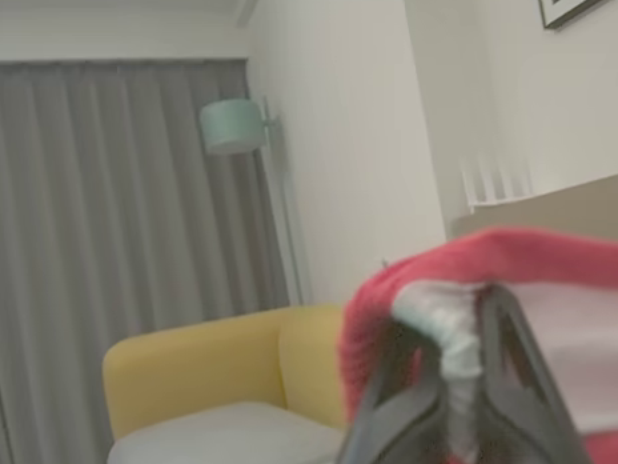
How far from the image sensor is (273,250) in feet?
12.52

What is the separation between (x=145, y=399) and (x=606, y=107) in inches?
81.35

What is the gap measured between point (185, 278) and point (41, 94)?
1139 millimetres

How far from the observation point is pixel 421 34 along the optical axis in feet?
6.50

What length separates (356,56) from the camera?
93.62 inches

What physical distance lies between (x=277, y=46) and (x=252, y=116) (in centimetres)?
37.9

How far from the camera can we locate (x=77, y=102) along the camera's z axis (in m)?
3.63

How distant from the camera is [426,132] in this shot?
195.4cm

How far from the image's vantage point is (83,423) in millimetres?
3411

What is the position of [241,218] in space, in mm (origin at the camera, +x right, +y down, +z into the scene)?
(-352, -75, 3786)

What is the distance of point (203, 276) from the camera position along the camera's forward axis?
3677 millimetres

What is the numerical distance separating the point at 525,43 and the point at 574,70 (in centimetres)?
23.0

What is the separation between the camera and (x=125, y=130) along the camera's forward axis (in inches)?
144.89

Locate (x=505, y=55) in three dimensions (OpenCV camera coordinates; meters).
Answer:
(0.606, -0.554, 1.971)

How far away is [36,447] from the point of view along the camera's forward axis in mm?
3344

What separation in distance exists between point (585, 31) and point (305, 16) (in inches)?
57.99

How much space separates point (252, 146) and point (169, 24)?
37.95 inches

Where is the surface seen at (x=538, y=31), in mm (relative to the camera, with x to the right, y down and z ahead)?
(656, -584, 1805)
